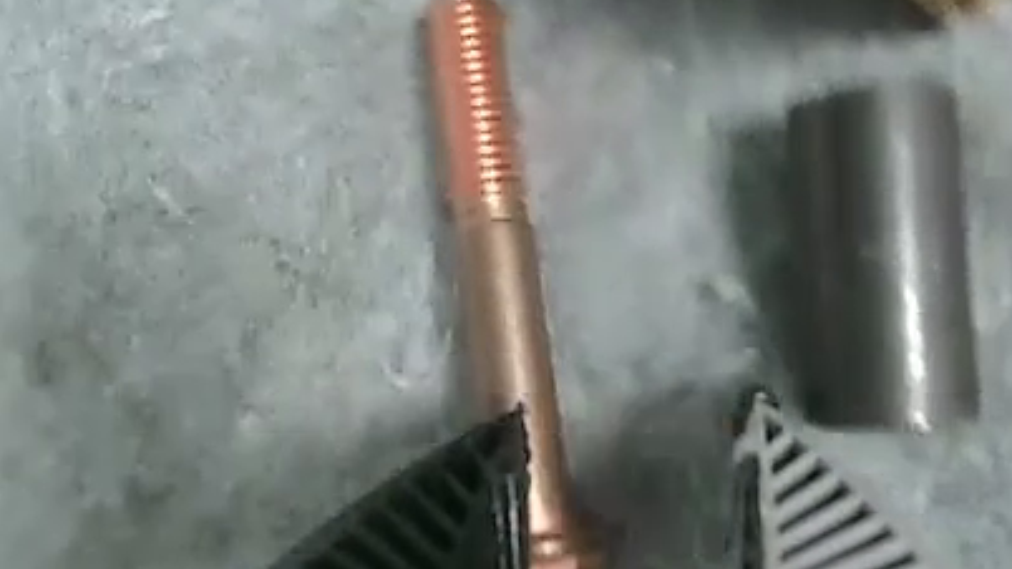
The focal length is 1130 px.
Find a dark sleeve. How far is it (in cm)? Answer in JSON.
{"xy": [887, 260], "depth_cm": 11.7}
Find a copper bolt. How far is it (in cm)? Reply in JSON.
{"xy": [492, 245], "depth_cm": 13.6}
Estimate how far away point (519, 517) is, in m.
0.123
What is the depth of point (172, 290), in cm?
15.8
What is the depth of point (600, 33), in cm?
14.1
